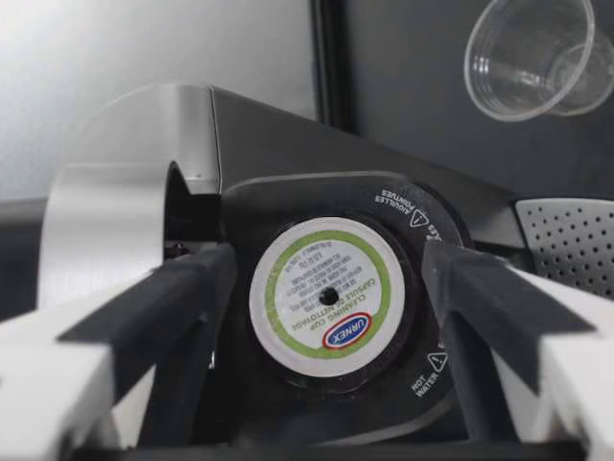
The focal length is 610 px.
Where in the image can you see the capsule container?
(422, 236)

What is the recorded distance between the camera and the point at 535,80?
446mm

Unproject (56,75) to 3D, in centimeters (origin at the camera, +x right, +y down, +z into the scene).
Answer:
(-25.9, -14.6, 58.6)

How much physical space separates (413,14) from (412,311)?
1.413 feet

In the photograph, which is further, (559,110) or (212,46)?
(212,46)

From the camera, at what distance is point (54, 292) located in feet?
0.553

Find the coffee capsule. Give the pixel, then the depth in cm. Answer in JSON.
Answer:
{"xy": [327, 295], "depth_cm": 19.6}

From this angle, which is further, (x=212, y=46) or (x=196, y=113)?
(x=212, y=46)

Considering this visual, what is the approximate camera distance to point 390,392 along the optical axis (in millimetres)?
191

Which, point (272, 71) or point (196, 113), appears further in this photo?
point (272, 71)

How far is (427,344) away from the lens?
0.624 ft

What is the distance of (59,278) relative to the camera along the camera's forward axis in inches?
6.68

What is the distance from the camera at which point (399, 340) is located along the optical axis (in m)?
0.190

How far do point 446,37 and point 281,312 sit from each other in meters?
0.394

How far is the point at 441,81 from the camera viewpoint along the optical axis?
1.719 feet

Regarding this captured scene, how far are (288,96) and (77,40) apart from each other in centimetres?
21.7

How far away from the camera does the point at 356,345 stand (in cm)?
19.2

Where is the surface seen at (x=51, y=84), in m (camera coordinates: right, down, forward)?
(-0.261, -0.135, 0.581)
